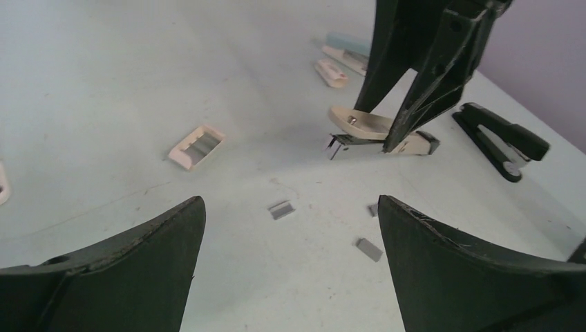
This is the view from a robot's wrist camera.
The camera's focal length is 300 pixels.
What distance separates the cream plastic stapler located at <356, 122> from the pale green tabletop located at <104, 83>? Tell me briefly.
Just about 332 mm.
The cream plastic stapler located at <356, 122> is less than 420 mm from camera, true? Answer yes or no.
yes
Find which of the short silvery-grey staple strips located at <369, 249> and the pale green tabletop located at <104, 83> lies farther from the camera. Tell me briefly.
That's the pale green tabletop.
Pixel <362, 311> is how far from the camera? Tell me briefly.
I'd say 284 mm.
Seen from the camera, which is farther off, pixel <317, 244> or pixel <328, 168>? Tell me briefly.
It's pixel <328, 168>.
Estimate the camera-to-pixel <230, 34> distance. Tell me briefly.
Maybe 520 mm.
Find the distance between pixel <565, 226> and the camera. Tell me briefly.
Pixel <565, 226> sits about 433 mm away.
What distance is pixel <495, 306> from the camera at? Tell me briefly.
It's 63 mm away.
